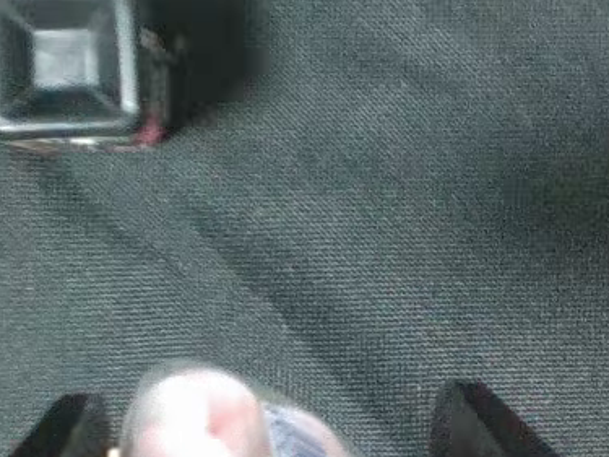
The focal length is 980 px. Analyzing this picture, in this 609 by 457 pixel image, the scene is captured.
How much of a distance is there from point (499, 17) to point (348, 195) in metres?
0.07

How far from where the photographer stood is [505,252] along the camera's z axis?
292 mm

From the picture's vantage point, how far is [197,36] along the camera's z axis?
288 millimetres

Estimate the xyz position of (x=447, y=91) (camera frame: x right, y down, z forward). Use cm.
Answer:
(4.3, -4.1, 29.8)

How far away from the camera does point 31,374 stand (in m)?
0.28

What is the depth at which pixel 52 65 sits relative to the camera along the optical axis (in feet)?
0.77

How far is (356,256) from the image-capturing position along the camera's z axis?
29.2cm

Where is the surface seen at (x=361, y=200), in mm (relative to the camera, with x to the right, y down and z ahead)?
(17, -8, 293)

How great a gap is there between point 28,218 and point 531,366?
152mm

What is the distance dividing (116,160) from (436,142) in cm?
9.5

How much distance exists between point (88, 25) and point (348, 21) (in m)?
0.09

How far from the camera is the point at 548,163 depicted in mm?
296

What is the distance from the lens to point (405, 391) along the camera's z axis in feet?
0.94

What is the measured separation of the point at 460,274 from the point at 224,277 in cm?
6.9

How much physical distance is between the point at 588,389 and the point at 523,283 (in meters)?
0.04

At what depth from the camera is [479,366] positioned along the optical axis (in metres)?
0.29

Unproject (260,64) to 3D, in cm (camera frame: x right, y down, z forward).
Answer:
(-1.3, -4.9, 29.1)

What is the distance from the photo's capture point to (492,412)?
111mm
